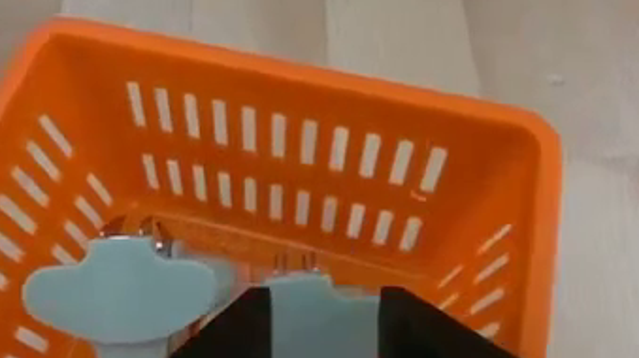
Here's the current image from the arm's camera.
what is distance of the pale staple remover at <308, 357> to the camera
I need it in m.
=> about 0.110m
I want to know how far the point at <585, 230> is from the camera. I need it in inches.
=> about 7.0in
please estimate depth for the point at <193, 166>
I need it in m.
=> about 0.154m
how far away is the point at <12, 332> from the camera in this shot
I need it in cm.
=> about 12.9cm
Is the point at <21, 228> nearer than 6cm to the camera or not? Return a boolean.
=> false
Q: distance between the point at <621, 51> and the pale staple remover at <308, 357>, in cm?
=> about 16.0cm
